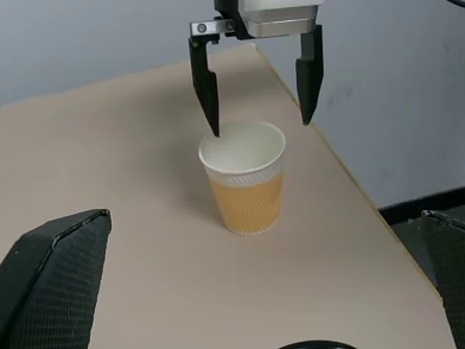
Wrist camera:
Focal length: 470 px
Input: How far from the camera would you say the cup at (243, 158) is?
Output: 41.1 cm.
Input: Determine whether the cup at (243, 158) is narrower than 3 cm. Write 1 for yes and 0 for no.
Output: 0
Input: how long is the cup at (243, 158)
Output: 9.6 cm.
